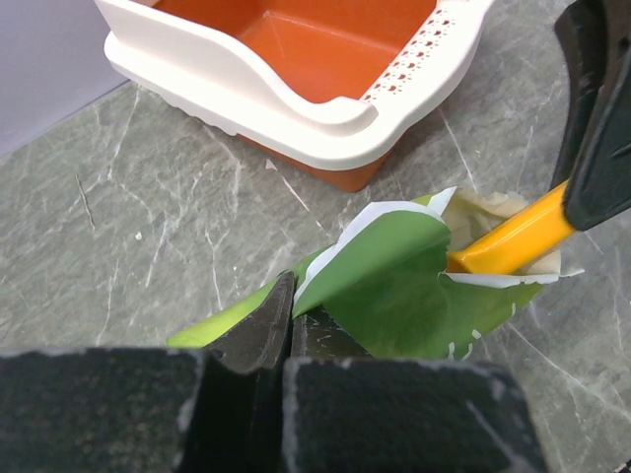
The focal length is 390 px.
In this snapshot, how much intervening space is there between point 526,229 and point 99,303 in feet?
1.392

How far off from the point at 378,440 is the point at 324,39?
0.593 metres

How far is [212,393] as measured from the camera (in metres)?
0.040

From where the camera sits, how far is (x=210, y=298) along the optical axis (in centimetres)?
40.3

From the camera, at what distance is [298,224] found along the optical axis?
42.2 centimetres

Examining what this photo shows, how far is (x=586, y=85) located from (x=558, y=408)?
24.3 centimetres

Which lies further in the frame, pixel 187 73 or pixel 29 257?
pixel 29 257

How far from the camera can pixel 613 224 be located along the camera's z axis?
0.359m

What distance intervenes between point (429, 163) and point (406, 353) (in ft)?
1.031

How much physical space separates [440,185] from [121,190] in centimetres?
39.2

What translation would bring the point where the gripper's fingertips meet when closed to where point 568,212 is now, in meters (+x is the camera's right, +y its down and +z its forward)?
(0.126, -0.030, 0.032)

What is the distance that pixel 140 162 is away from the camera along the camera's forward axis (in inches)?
20.13

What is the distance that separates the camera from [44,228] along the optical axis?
1.612ft

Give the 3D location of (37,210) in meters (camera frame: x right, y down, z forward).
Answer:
(-0.368, -0.038, 0.508)

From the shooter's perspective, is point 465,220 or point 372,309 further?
point 465,220

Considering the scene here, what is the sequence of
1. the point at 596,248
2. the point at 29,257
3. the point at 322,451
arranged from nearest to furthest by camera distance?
the point at 322,451, the point at 596,248, the point at 29,257

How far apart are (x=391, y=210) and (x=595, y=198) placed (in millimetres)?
122

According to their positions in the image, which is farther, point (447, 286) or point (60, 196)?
point (60, 196)

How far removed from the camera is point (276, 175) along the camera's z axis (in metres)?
0.458

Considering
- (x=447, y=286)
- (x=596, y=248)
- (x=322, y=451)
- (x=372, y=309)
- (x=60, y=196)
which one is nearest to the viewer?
(x=322, y=451)

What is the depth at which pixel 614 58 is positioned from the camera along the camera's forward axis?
172 mm

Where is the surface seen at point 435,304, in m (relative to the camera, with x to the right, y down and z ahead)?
(0.049, 0.027, 0.157)

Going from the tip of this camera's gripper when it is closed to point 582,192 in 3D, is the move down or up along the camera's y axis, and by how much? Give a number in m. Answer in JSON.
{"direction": "up", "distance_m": 0.039}

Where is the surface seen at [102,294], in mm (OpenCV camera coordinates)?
(-238, 62, 430)

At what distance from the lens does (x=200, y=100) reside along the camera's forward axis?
37.1cm

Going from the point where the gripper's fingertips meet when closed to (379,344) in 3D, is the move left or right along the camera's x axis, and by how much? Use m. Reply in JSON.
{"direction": "right", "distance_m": 0.031}

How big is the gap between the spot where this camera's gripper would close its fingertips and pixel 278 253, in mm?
264
